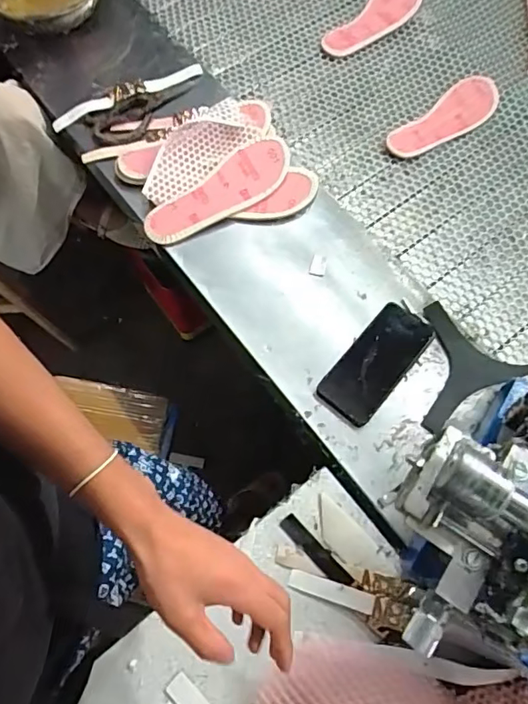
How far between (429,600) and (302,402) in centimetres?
29.2

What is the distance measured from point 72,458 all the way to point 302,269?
0.447 meters

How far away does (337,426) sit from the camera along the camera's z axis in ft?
2.092

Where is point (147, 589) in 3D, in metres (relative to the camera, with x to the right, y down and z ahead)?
(-0.081, 0.166, 0.356)

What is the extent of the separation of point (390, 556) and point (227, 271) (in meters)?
0.417

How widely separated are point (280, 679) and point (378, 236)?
0.582 metres

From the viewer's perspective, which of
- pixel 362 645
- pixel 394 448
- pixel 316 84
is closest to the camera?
pixel 362 645

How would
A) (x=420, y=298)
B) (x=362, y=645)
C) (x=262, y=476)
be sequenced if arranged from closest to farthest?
(x=362, y=645) → (x=420, y=298) → (x=262, y=476)

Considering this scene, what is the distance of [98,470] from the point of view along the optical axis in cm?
36.0

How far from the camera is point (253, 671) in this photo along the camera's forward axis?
0.551m

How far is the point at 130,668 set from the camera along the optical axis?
55.1 centimetres

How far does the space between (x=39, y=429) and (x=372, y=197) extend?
2.007 ft

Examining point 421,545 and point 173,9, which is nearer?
point 421,545

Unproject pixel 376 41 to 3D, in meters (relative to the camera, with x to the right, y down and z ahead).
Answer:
(0.200, -0.550, 0.889)

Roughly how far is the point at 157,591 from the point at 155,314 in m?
1.150

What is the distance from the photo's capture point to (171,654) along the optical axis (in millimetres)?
559

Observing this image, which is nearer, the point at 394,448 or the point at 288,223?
the point at 394,448

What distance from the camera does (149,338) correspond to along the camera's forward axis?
4.771 feet

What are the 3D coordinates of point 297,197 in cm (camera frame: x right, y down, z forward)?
(4.9, -22.7, 74.0)

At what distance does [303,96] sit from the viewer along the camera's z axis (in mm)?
844

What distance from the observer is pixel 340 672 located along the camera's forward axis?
1.744 ft

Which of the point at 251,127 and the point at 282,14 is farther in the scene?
the point at 282,14

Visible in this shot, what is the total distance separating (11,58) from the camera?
857mm
